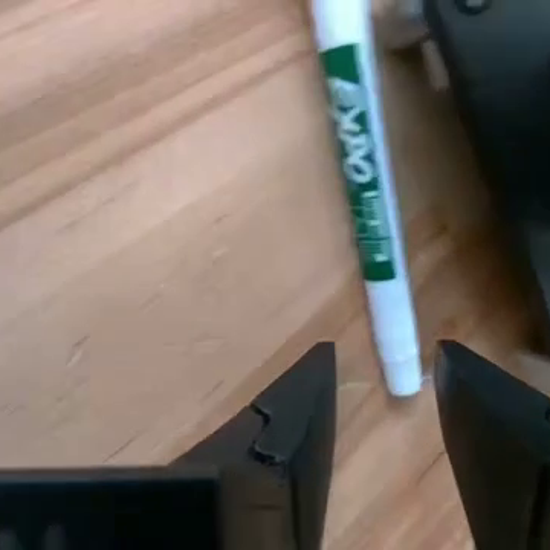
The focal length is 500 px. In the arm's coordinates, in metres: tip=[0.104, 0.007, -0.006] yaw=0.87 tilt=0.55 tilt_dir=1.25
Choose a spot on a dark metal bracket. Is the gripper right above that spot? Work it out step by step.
Dark metal bracket: at (541, 184)
Spot straight below the gripper: (326, 326)
Error right in the image ≈ 0.040 m
Error up in the image ≈ 0.039 m
Image right, in the arm's axes = (cos(yaw), sin(yaw)) = (cos(0.87), sin(0.87)) = (0.645, 0.764)
Image up, in the arm's axes = (-sin(yaw), cos(yaw)) = (-0.764, 0.645)
Move = error right · image right + error up · image up = 0.040 · (0.645, 0.764) + 0.039 · (-0.764, 0.645) = (-0.004, 0.056) m
New position = tip + move = (0.104, 0.007) + (-0.004, 0.056) = (0.100, 0.063) m
Length of the move = √((-0.004)² + 0.056²) = 0.056 m
Lined up (within 0.02 m)? 0.056 ≥ 0.02, so no
